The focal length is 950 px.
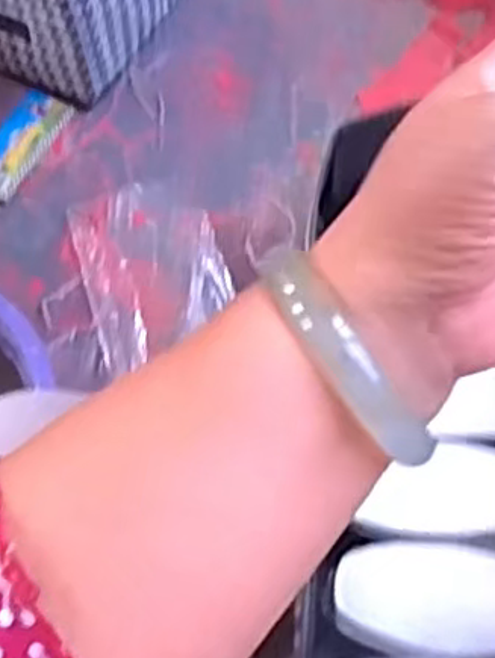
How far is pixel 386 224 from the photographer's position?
25.9cm

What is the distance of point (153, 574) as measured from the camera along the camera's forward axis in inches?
10.17

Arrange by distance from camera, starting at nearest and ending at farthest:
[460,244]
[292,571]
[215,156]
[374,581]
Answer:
[460,244], [292,571], [374,581], [215,156]

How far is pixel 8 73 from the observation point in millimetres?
959

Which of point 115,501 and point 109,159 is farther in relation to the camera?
point 109,159

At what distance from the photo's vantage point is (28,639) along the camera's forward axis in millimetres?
253

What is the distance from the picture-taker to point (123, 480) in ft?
0.879

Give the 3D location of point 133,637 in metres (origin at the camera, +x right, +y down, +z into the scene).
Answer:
(-0.030, 0.079, 0.258)

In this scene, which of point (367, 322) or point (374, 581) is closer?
point (367, 322)

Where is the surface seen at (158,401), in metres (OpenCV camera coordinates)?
(-0.025, 0.020, 0.275)

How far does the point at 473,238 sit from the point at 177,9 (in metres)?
0.809

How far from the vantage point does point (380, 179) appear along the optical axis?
0.868 feet

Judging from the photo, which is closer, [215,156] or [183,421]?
[183,421]

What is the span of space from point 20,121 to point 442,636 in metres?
0.614

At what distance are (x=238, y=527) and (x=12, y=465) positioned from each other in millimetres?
70

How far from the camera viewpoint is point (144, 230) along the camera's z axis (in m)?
0.901

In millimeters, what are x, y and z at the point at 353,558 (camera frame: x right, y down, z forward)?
(74, 159, 694)

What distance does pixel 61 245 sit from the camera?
2.959 ft

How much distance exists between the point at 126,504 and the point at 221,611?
0.131ft

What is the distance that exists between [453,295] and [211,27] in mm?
792

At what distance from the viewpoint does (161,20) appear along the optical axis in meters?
0.956

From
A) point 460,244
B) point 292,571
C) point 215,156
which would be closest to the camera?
point 460,244

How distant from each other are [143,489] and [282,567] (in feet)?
0.156
